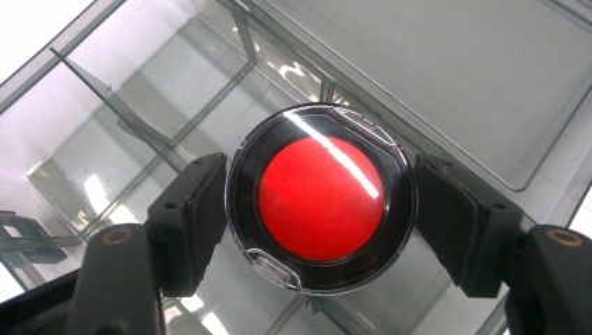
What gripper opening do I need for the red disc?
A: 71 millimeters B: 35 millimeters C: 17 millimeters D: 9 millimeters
B
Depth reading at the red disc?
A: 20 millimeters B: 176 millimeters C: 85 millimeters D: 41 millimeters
C
